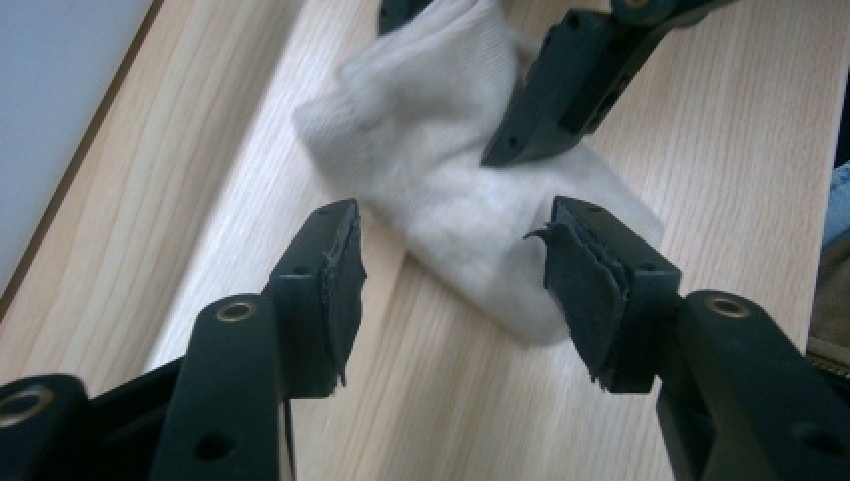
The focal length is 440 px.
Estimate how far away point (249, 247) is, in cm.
12.7
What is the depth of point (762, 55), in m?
0.140
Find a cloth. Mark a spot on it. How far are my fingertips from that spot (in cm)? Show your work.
Where the fingertips would meet: at (464, 248), depth ≈ 11.2 cm
Cloth: at (393, 135), depth ≈ 10.2 cm
Ahead = object depth - fingertip depth = 10.2 - 11.2 = -1.0 cm
Right of the fingertips ≈ -1.7 cm
Down from the fingertips ≈ -2.7 cm
Straight-line distance = √(ahead² + right² + down²) = √((-1.0)² + (-1.7)² + (-2.7)²) = 3.3 cm
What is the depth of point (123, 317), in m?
0.123
